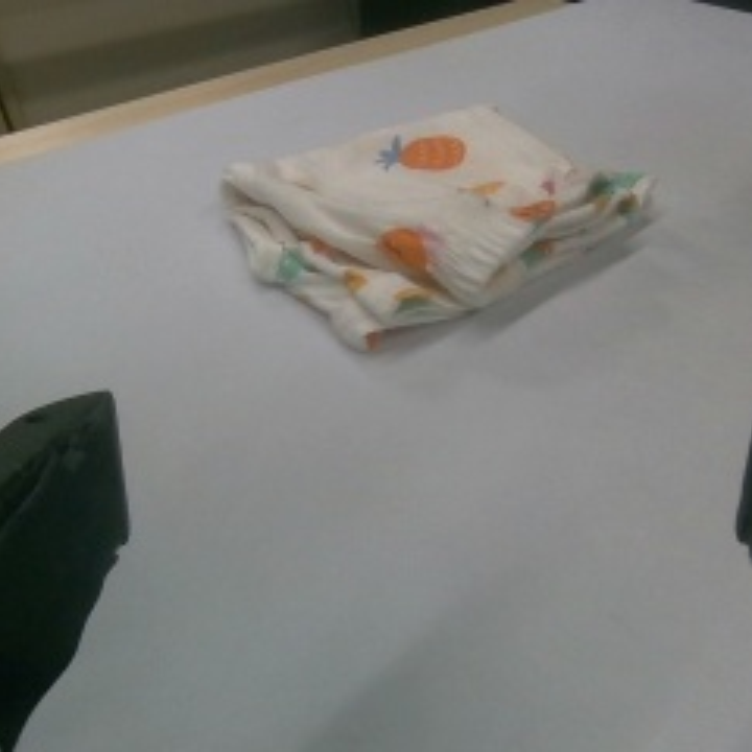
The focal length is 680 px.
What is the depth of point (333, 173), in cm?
31.7
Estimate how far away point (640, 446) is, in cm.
20.3
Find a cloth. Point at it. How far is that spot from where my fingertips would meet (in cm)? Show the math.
Where the fingertips would meet: pixel (419, 421), depth ≈ 11.4 cm
Cloth: pixel (402, 224), depth ≈ 25.0 cm
Ahead = object depth − fingertip depth = 25.0 − 11.4 = 13.6 cm
Right of the fingertips ≈ 0.6 cm
Down from the fingertips ≈ -6.3 cm
Distance = √(ahead² + right² + down²) = √(13.6² + 0.6² + (-6.3)²) = 15.0 cm
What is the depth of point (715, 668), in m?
0.153
